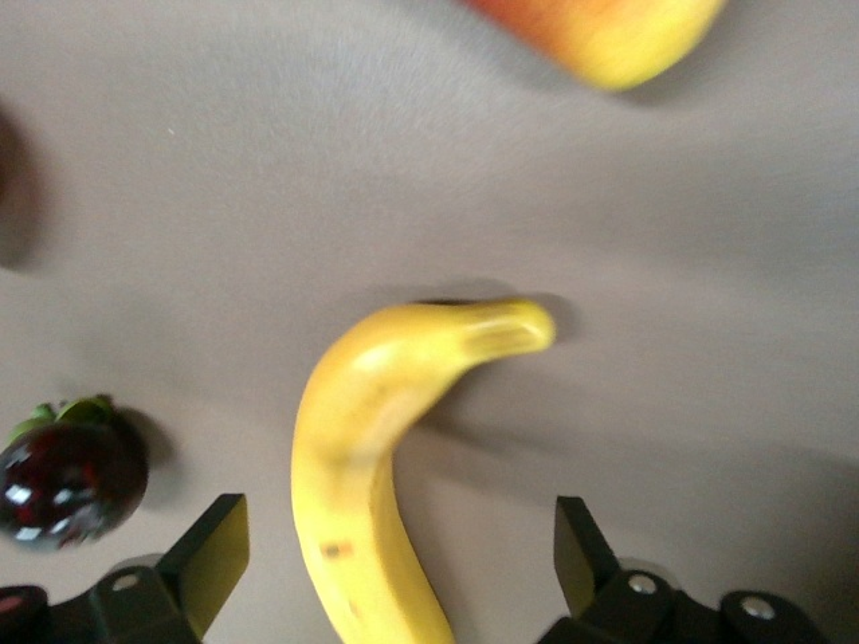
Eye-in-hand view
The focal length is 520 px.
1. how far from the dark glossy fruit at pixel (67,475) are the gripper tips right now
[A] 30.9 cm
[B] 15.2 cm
B
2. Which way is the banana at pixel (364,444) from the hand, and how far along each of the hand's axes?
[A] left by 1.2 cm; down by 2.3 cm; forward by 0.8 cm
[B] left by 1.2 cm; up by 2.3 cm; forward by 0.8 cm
B
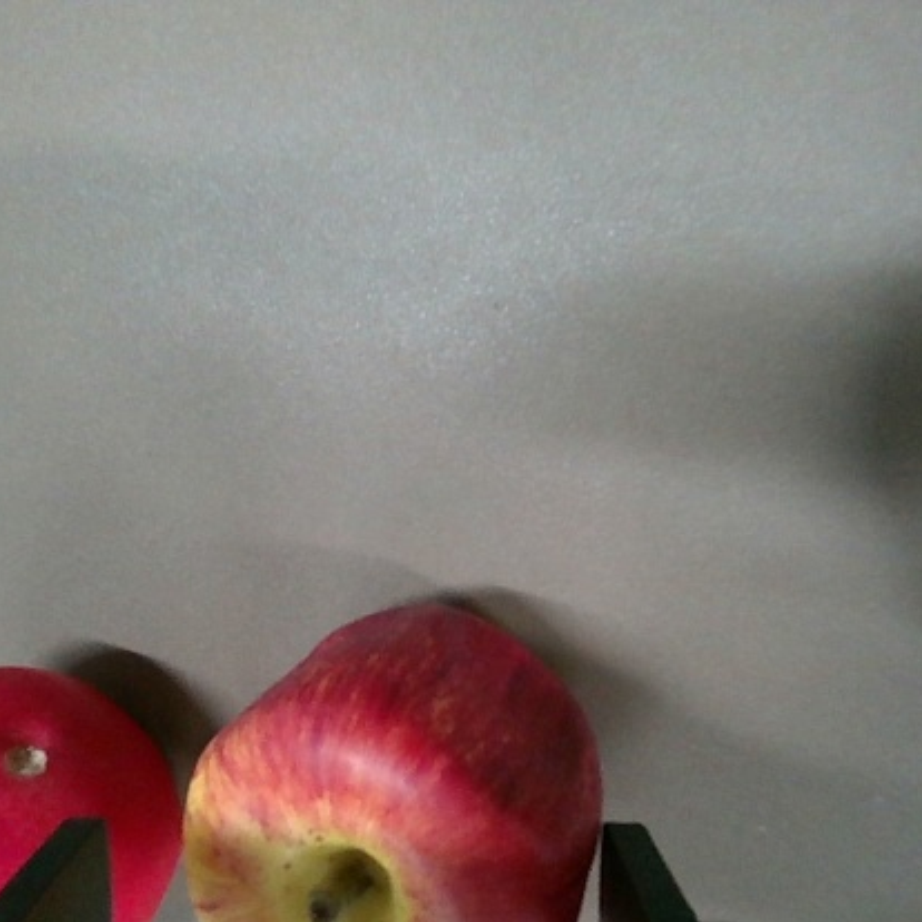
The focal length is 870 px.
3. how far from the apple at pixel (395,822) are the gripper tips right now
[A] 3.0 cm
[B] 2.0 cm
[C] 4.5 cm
C
